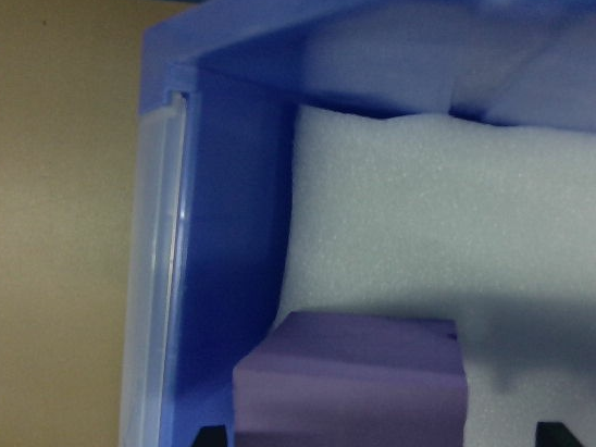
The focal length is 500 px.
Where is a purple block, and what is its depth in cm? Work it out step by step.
Pixel: (349, 420)
Edges: (234, 414), (464, 415)
Span in pixels = √((464 − 234)² + (415 − 414)²) = 230 px
True span ≈ 5.8 cm
Depth = focal length × true span ÷ span in pixels = 500 × 5.8 ÷ 230 = 12.6 cm
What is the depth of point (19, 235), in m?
0.237
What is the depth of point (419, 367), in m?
0.133
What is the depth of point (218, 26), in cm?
11.6
